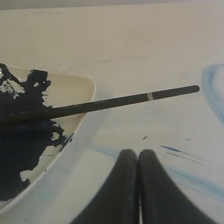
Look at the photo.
The spot at (212, 104) lies at roughly 40 cm from the camera.
The camera sees the spot at (93, 2) at a depth of 75 cm.
The camera sees the spot at (97, 150) at a depth of 35 cm.
The brush @ (89, 105) is at a depth of 39 cm.
The depth of the white square dish @ (80, 85) is 43 cm.
As far as I can tell, the spot at (182, 31) is 58 cm from the camera.
The distance separating the brush @ (89, 105) and the white square dish @ (80, 85) is roughly 4 cm.
